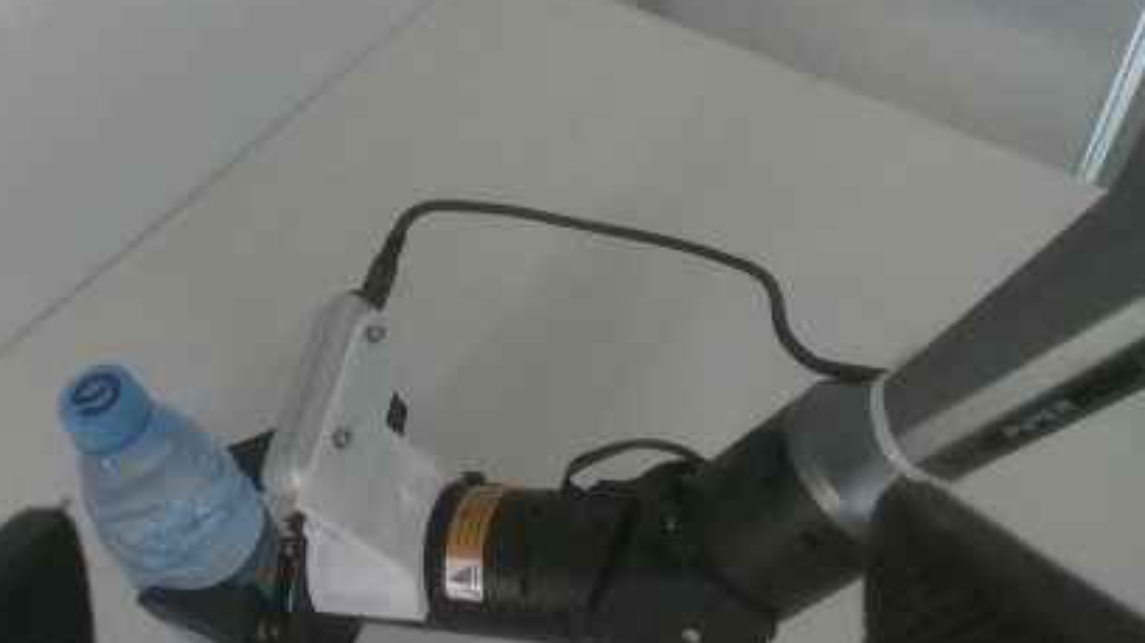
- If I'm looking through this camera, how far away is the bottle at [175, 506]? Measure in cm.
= 48.5
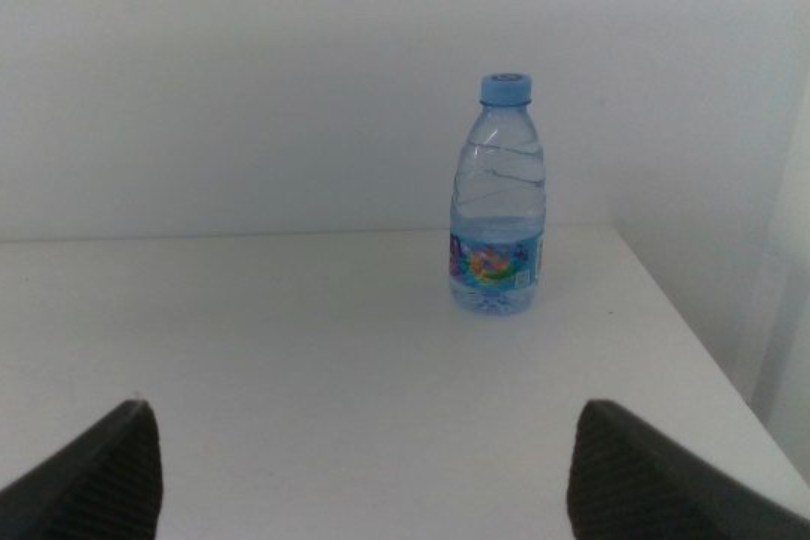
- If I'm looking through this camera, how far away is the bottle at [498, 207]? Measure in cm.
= 45.7
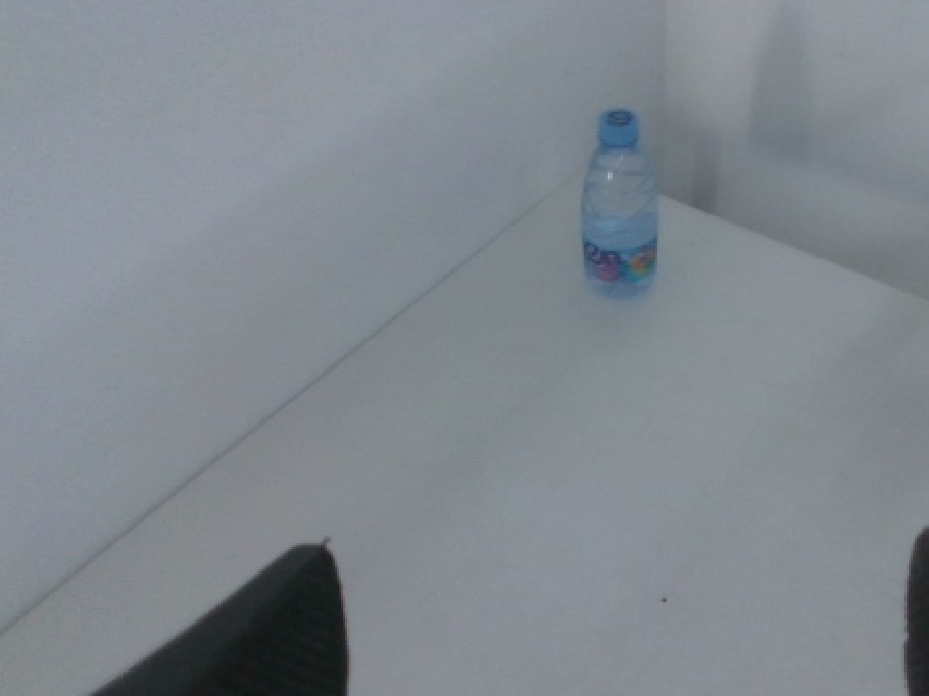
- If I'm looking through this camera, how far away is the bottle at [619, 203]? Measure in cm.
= 73.1
